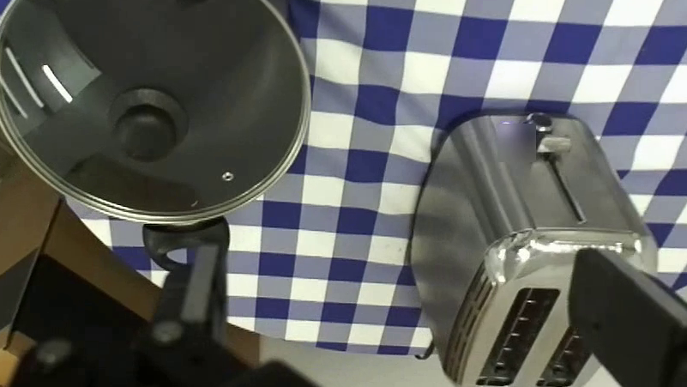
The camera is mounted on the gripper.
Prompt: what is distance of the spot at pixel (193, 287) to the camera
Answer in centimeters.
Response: About 13.2 cm.

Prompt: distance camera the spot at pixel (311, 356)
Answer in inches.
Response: About 41.0 in.

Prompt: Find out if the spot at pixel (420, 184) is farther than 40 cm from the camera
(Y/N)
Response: Y.

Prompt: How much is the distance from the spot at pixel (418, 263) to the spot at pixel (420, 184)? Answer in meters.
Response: About 0.089 m.

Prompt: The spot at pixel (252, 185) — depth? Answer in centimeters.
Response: About 53.6 cm.

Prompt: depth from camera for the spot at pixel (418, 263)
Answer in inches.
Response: About 27.5 in.

